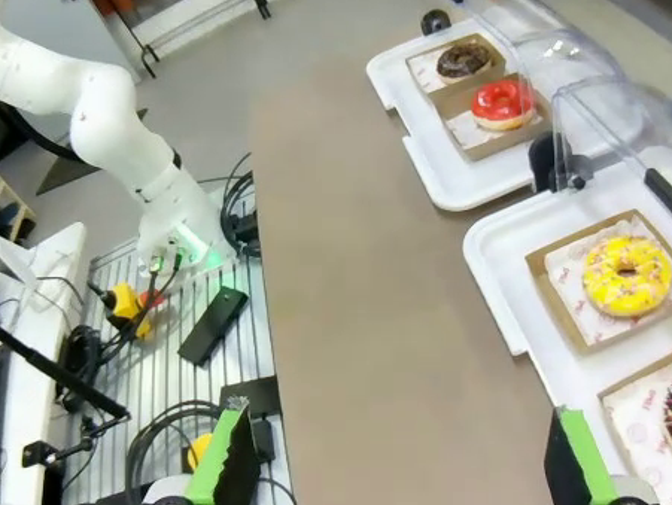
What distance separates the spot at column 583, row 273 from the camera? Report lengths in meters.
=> Roughly 0.515 m
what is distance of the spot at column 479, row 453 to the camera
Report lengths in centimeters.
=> Roughly 47.3 cm
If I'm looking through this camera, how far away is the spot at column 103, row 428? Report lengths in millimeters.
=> Roughly 793 mm
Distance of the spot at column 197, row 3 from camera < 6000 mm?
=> Yes
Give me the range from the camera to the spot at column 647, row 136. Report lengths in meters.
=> Roughly 0.453 m
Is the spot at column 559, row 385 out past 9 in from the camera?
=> Yes
